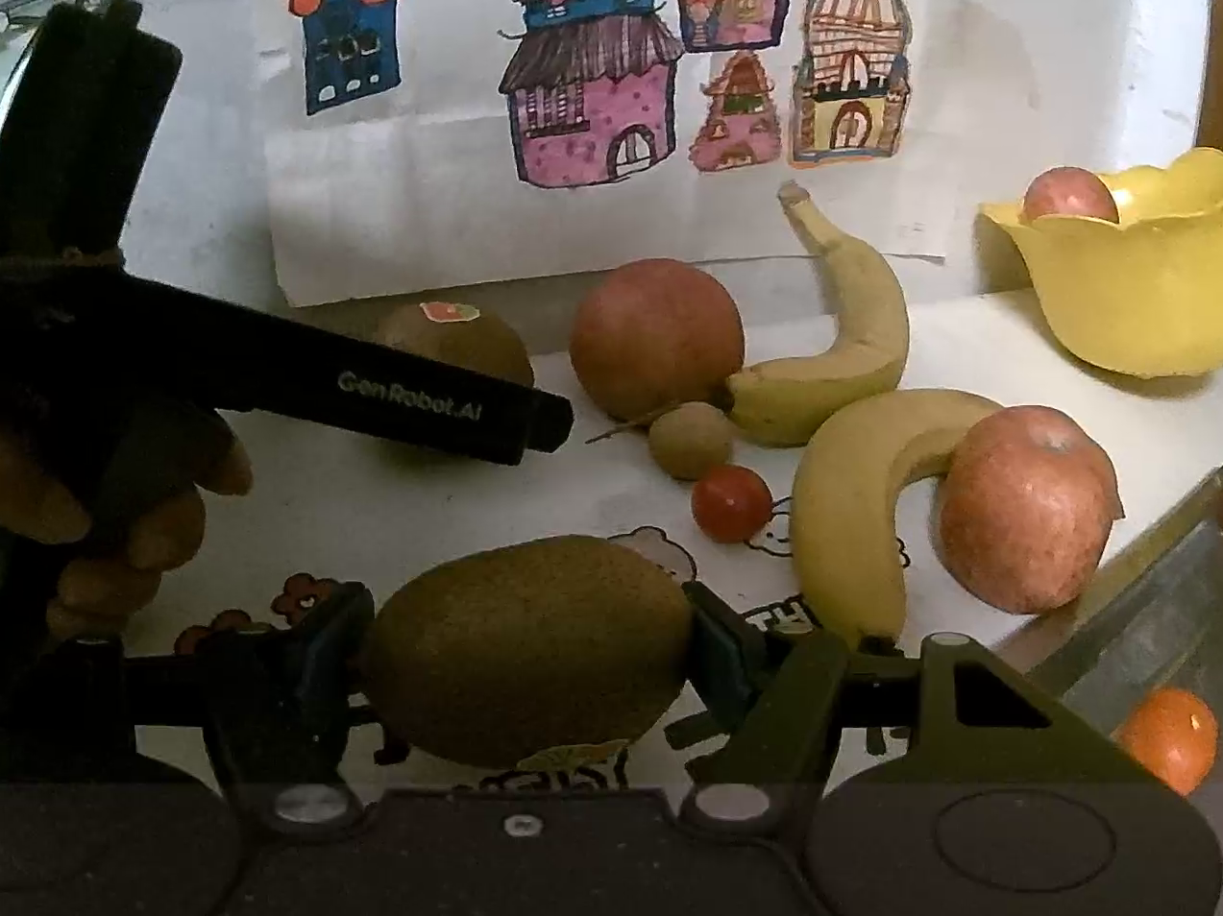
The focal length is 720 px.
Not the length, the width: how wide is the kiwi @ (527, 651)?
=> about 5.5 cm
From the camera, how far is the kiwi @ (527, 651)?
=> about 10.7 cm
